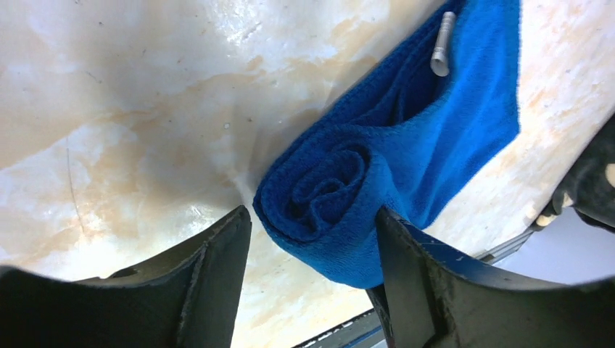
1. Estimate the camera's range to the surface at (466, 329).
Roughly 6.3 centimeters.
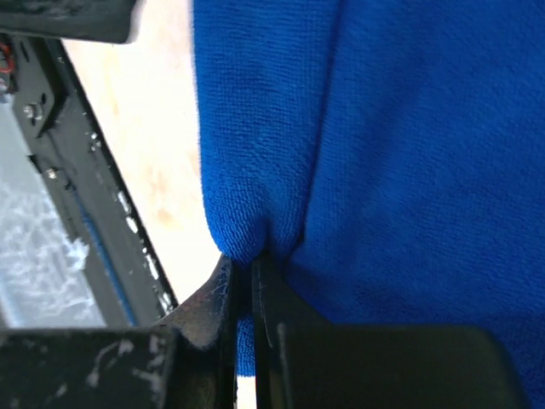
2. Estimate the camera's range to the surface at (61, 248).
Roughly 33.3 centimeters.
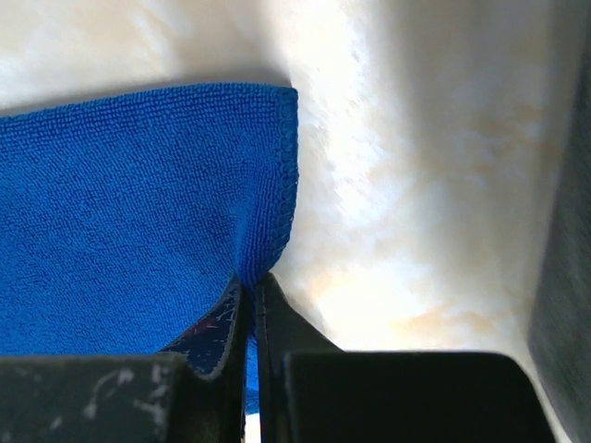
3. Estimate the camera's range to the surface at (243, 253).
Roughly 13.4 centimeters.
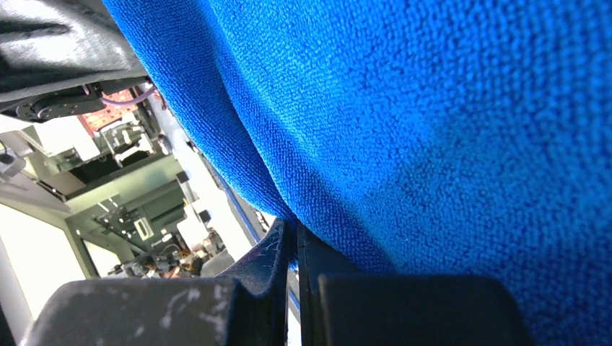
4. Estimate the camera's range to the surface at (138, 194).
Roughly 497.4 centimeters.
